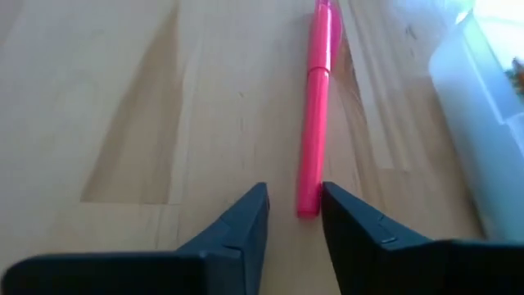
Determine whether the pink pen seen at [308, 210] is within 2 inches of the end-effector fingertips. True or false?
true
